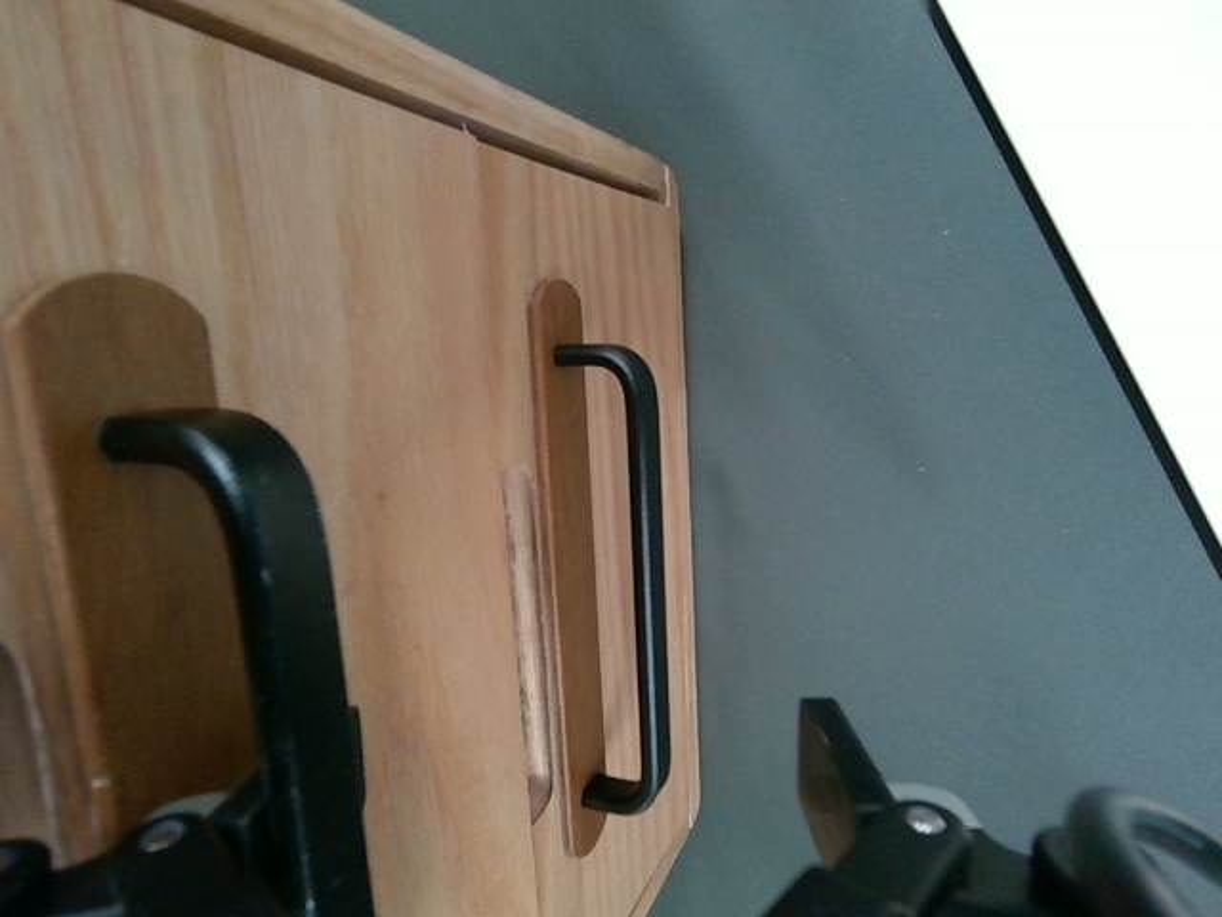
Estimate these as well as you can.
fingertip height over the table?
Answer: 22.7 centimeters
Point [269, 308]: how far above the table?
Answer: 24.7 centimeters
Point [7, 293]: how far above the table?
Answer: 29.1 centimeters
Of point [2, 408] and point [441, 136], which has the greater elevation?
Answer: point [2, 408]
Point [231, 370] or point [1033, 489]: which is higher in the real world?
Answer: point [231, 370]
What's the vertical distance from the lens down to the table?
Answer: 34.8 centimeters
